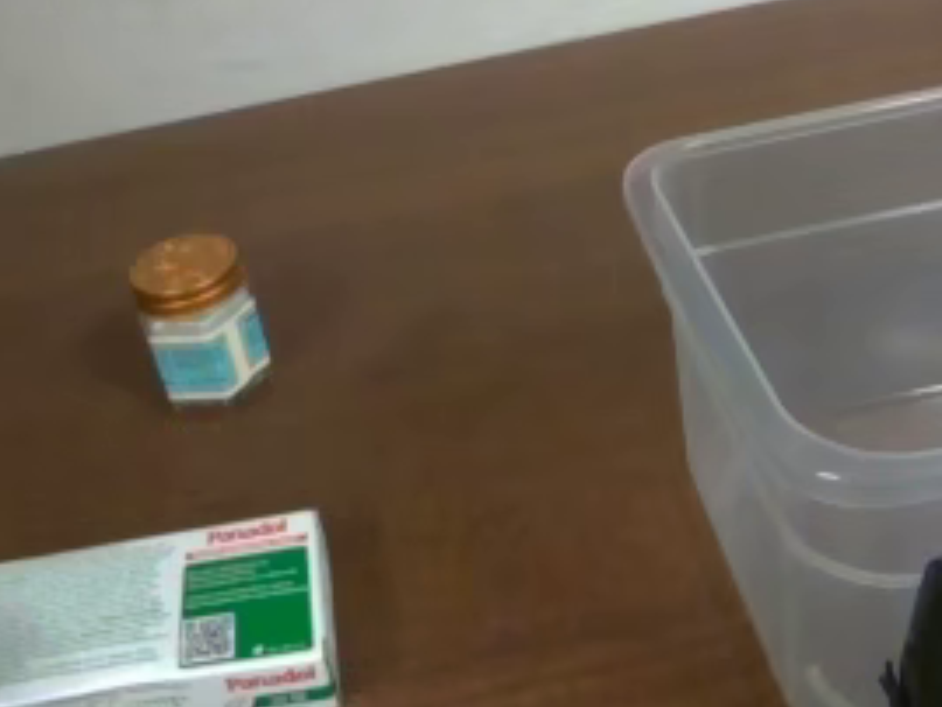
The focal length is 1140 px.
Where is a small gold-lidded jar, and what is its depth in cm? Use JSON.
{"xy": [194, 295], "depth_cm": 38.7}
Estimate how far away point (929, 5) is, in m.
0.584
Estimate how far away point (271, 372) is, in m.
0.421
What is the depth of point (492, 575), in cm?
32.1
